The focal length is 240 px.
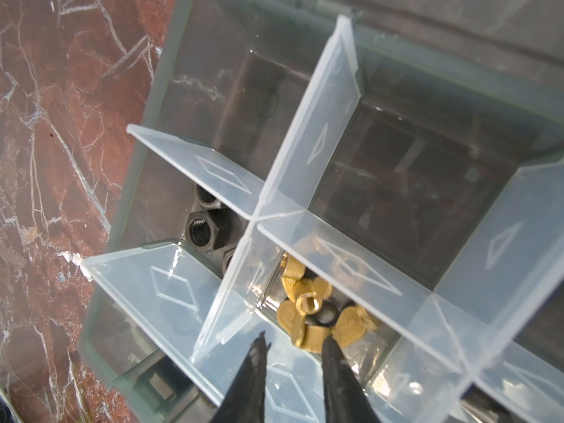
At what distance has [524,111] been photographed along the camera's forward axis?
0.062m

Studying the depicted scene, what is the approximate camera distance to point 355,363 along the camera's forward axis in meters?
0.126

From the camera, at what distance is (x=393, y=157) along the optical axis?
113 millimetres

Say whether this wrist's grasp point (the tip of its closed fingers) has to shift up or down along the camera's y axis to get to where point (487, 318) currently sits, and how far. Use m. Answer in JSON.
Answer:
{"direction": "up", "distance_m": 0.024}

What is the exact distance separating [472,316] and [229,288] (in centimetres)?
8.0

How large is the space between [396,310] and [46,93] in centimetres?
32.6

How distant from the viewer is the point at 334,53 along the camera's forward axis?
2.71 inches

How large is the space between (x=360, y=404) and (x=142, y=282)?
11.0 cm

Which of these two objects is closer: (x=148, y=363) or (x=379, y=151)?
(x=379, y=151)

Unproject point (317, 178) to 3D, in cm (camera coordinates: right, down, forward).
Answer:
(1.8, -1.6, 12.2)

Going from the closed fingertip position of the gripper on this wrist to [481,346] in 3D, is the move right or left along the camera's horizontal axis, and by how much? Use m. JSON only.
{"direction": "right", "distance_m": 0.049}

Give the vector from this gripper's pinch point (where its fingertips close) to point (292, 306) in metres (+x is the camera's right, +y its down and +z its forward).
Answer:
(0.003, -0.002, 0.037)

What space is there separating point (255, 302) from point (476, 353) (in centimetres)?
10.4

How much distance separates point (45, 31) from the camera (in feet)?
0.738

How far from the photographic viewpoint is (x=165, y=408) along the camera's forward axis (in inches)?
5.25

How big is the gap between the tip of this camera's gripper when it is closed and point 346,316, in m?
0.040

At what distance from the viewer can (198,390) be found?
148 millimetres

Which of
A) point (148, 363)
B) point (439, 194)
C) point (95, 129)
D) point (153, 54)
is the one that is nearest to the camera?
point (439, 194)

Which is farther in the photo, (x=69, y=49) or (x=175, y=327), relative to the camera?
(x=69, y=49)

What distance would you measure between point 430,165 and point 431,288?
2.12 inches

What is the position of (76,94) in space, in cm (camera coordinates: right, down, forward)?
(-17.6, -9.4, 21.3)

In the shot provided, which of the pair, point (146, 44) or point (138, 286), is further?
point (146, 44)

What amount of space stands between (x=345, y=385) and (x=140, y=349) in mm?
145

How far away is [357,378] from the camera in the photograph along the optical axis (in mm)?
126

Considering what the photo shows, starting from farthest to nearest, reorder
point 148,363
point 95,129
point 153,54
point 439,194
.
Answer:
point 95,129
point 153,54
point 148,363
point 439,194

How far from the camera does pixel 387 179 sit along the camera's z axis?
0.115 m

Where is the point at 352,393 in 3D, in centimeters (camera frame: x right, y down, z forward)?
(1.9, 4.7, 6.4)
